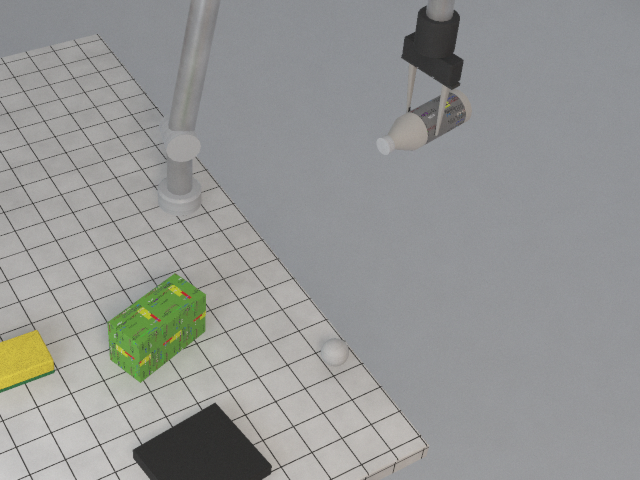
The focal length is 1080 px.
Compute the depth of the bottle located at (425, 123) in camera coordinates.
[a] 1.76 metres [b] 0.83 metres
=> a
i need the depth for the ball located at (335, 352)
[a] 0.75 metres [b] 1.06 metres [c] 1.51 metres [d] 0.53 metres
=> c
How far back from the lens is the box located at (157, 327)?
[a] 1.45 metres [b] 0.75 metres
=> a
